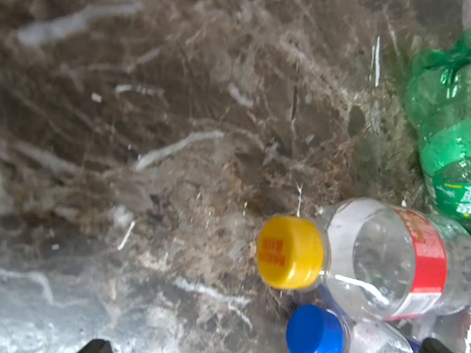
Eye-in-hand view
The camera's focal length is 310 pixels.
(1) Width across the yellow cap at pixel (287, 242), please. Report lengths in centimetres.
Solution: roughly 3.0 centimetres
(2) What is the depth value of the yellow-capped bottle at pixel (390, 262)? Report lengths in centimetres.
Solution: roughly 14.4 centimetres
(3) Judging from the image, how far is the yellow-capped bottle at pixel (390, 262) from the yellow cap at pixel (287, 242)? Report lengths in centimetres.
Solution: roughly 5.4 centimetres
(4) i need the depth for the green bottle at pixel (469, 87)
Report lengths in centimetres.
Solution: roughly 16.1 centimetres
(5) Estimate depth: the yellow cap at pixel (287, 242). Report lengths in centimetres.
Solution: roughly 12.8 centimetres
